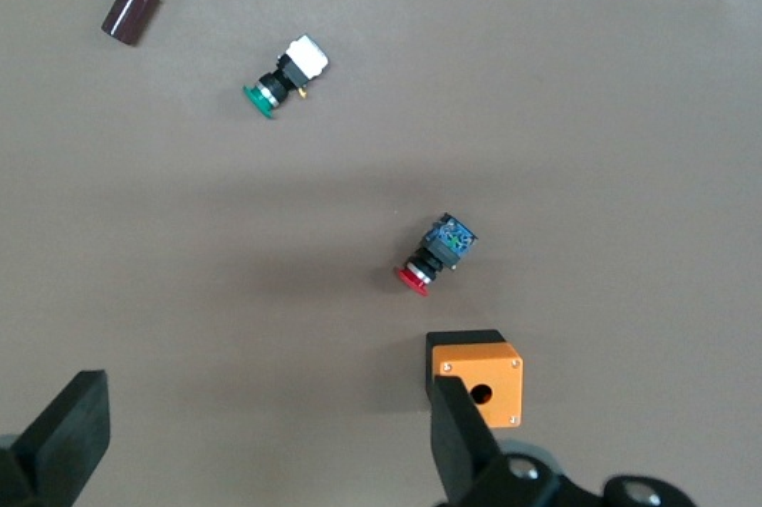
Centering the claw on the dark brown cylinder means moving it 145 mm left and 174 mm up.
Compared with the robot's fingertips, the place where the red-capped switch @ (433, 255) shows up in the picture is higher.
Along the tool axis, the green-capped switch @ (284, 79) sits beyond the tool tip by 351 mm.
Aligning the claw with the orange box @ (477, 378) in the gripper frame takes 170 mm right and 160 mm down.
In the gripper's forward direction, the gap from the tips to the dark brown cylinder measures 347 mm.
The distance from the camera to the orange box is 513 mm.
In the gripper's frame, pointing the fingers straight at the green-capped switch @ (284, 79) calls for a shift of 10 mm left and 117 mm up.
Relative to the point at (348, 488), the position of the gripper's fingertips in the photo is higher.
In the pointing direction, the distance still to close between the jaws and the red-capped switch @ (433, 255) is 367 mm.
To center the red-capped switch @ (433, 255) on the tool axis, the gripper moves 133 mm right and 51 mm down.
